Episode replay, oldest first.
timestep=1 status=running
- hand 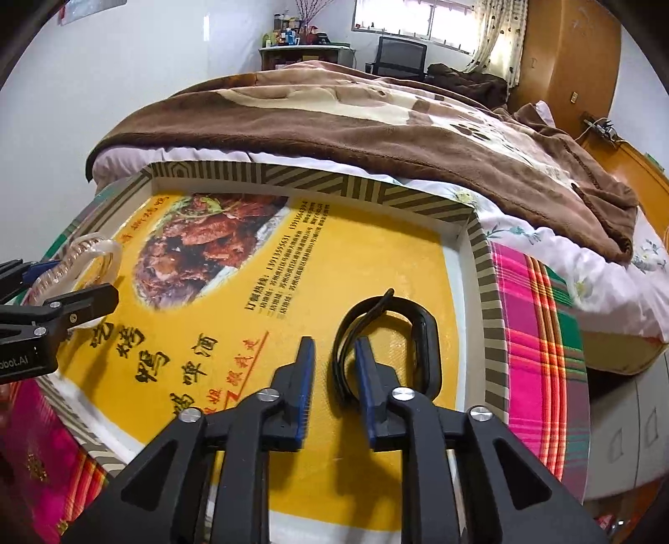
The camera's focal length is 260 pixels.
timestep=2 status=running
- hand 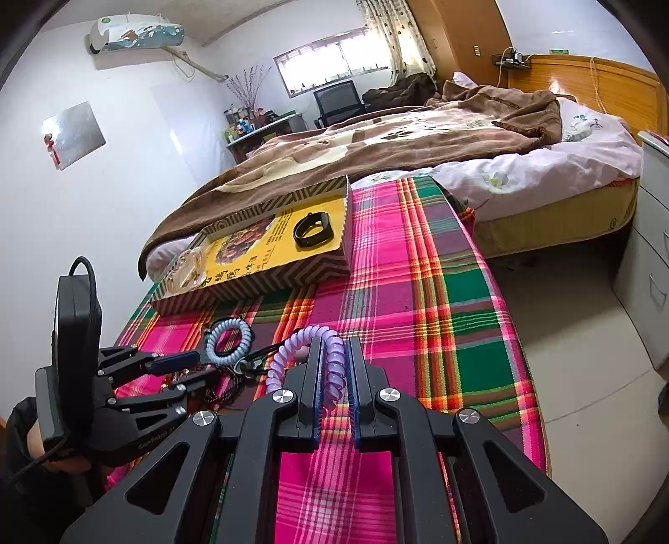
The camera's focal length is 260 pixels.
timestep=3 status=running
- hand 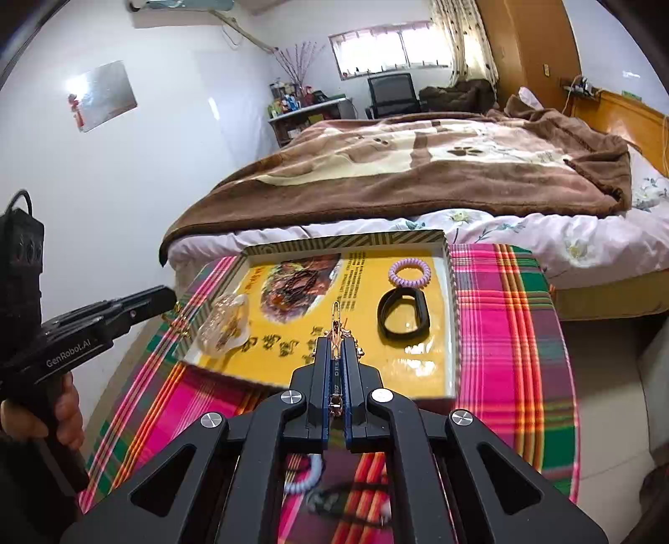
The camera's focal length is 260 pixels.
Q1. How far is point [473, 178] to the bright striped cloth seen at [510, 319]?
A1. The estimated distance from the bright striped cloth seen at [510, 319] to point [473, 178] is 53.4 centimeters.

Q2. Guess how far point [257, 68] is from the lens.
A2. Looking through the camera, point [257, 68] is about 182.2 centimeters away.

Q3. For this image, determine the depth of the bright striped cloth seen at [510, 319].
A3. The bright striped cloth seen at [510, 319] appears at a camera distance of 23.0 centimeters.

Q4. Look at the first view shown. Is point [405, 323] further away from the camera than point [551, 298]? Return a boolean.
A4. false

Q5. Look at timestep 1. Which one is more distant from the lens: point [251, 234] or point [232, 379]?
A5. Of the two, point [251, 234] and point [232, 379], the farther is point [251, 234].

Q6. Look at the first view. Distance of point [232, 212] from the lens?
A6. By my estimate, point [232, 212] is 20.3 centimeters from the camera.

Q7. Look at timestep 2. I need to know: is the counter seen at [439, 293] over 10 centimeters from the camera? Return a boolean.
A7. true

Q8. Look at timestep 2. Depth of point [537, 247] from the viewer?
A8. In camera coordinates, point [537, 247] has a depth of 51.8 centimeters.

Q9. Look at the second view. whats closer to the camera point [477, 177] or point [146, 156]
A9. Between point [477, 177] and point [146, 156], the one that comes first in depth is point [477, 177].

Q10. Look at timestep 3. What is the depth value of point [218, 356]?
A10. Measured from the camera, point [218, 356] is 27.6 centimeters away.

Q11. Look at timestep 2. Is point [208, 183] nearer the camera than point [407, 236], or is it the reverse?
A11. Of the two, point [208, 183] and point [407, 236], the one nearest the camera is point [407, 236].

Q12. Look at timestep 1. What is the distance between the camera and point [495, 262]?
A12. The camera is separated from point [495, 262] by 19.0 centimeters.

